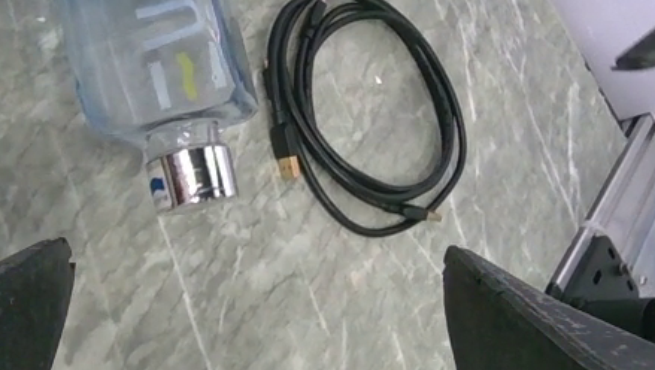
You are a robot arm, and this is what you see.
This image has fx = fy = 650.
> I want to know how far point (494, 103) is from the camera.
The depth is 0.522 m.
> I want to know how far point (182, 361) is from the camera.
The depth is 0.311 m.
> I want to know how far point (123, 214) is from the camera.
The depth is 0.308 m.
> I want to know how far point (109, 203) is from the camera.
The depth is 0.304 m.
> I want to know how far point (428, 202) is from the camera.
The depth is 0.447 m.
> I want to know how far point (138, 260) is from the camera.
The depth is 0.308 m.
> Report the depth value at point (276, 52).
Approximately 0.374 m.
> What's the as-the-crow-flies distance from point (123, 214) to point (138, 260)?
It's about 0.024 m.
